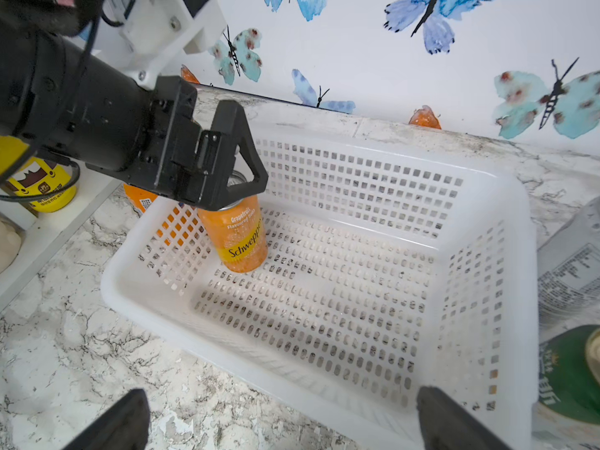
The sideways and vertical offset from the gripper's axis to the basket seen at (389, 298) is 13 centimetres to the right and 11 centimetres down.
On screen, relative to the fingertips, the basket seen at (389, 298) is higher.
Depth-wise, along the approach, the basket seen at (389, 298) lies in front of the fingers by 21 centimetres.
